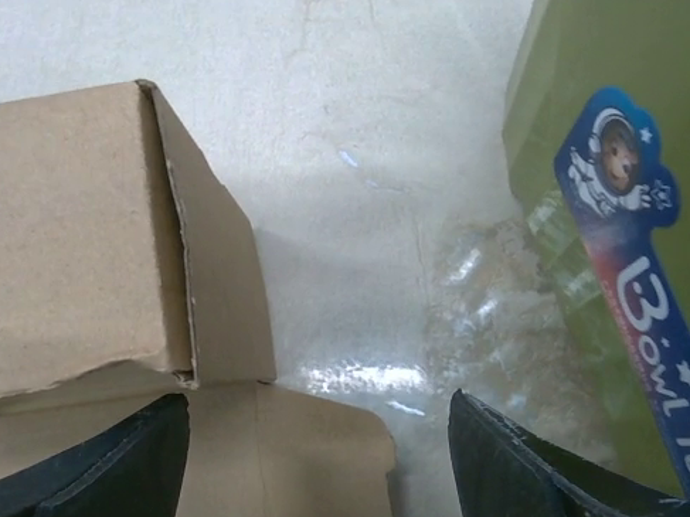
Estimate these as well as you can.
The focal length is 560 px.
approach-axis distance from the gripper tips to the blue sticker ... 13 millimetres
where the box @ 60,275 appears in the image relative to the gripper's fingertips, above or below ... above
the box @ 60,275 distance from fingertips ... 72 millimetres
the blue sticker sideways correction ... 62 millimetres to the right
